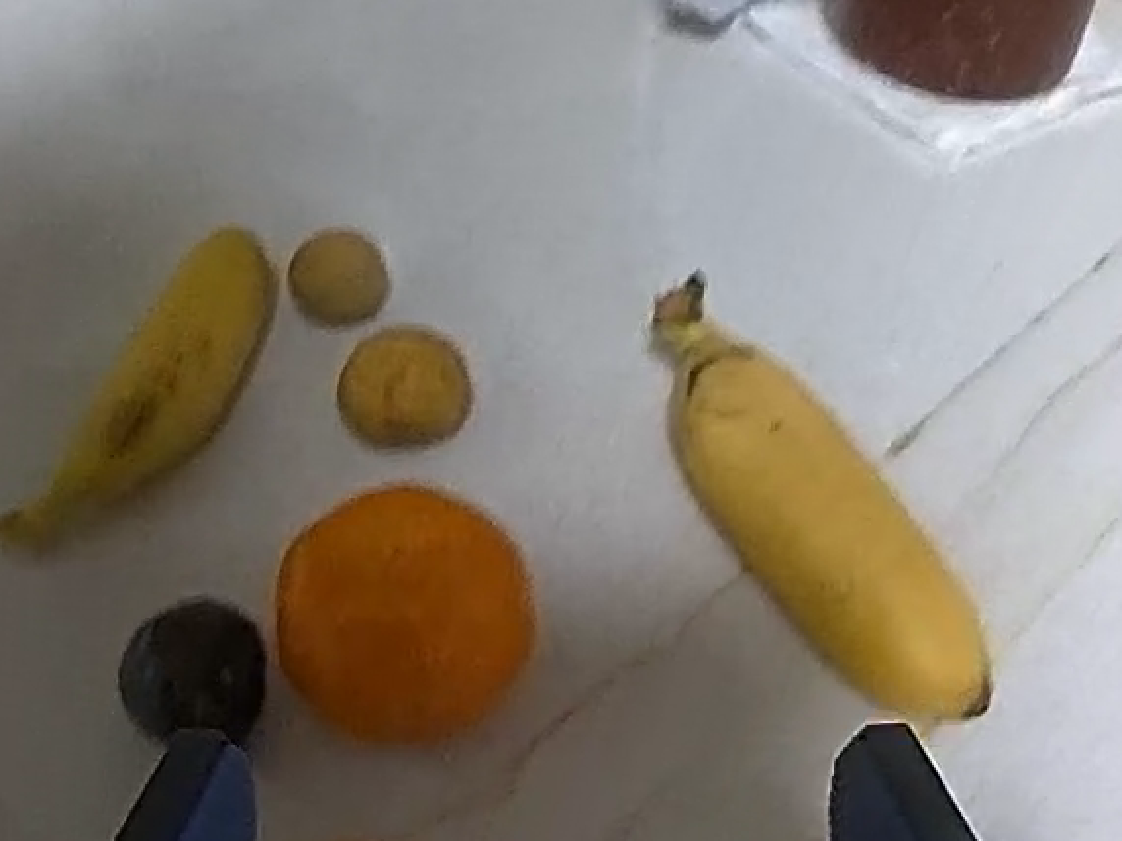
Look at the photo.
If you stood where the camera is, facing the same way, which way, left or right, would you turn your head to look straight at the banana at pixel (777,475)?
right
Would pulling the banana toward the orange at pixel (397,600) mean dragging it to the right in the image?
no
